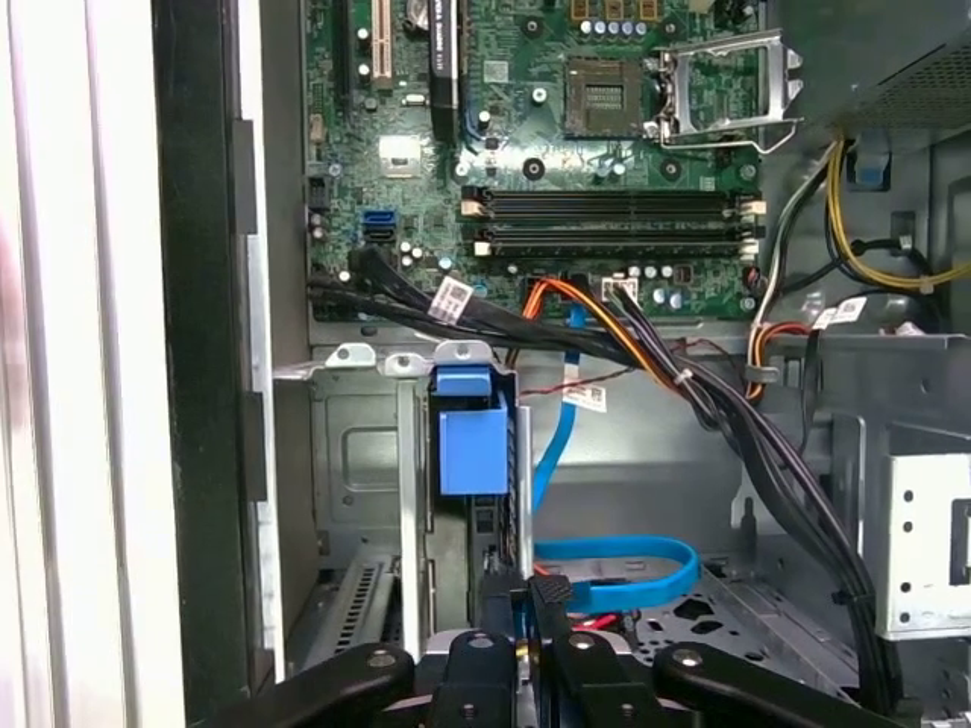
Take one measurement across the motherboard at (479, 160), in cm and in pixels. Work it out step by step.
Actual size ≈ 24.4 cm
Endpoints: (308, 160), (757, 160)
Apparent size = 757 − 308 = 449 px
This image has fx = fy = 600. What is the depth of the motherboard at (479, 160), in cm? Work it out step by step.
Depth = focal length × actual size ÷ apparent size = 600 × 24.4 ÷ 449 = 32.6 cm
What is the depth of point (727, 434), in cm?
26.8
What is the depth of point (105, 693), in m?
0.344
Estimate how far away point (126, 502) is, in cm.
33.9
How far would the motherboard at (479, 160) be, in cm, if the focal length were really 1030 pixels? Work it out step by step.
Depth = focal length × actual size ÷ apparent size = 1030 × 24.4 ÷ 449 = 56.0 cm
